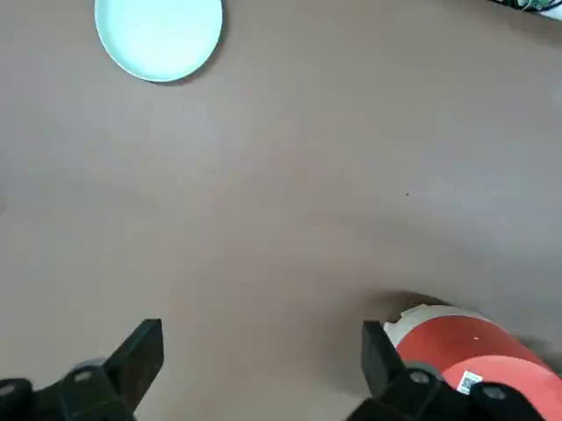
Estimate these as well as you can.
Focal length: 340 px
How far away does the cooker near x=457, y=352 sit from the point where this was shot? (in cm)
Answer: 38.8 centimeters
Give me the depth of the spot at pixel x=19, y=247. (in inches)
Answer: 22.2 inches
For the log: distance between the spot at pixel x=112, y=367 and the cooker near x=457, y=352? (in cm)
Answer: 39.5 centimeters
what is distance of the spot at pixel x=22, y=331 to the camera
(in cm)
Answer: 58.5 centimeters
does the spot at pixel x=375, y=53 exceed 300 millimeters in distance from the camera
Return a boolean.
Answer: True
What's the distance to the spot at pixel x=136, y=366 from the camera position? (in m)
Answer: 0.116 meters
